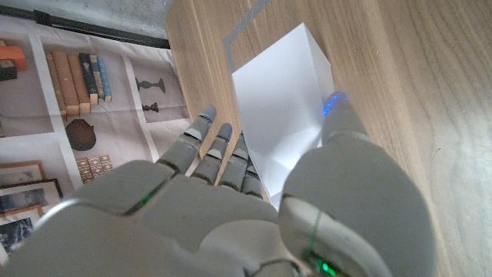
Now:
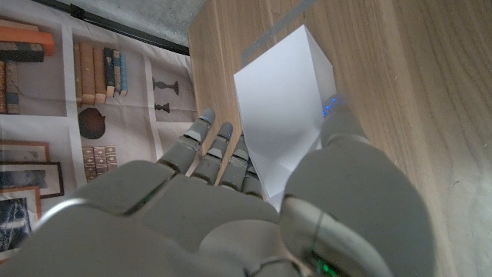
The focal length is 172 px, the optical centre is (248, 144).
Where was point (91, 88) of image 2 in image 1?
[74, 99]
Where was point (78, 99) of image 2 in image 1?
[62, 112]
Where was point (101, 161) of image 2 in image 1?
[97, 170]
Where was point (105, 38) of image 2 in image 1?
[78, 43]
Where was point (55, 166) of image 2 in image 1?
[52, 183]
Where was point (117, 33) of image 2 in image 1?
[90, 35]
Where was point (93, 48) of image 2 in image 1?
[67, 55]
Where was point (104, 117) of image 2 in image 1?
[92, 126]
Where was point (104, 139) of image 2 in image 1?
[97, 149]
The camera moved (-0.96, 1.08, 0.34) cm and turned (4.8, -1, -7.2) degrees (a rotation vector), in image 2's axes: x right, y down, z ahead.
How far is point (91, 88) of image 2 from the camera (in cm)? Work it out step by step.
Same point in image 1: (74, 99)
Lens distortion: small
Without the rotation = (74, 99) rotated by (-4.8, 1, 7.2) degrees = (90, 94)
Parallax in y = 94 − 88 = 6 px, too small to triangulate
Estimated depth ≈ 42.1 cm
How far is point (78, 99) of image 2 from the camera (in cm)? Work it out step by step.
Same point in image 1: (62, 112)
Lens distortion: small
Without the rotation = (62, 112) rotated by (-4.8, 1, 7.2) degrees = (76, 105)
Parallax in y = 105 − 99 = 6 px, too small to triangulate
Estimated depth ≈ 40.2 cm
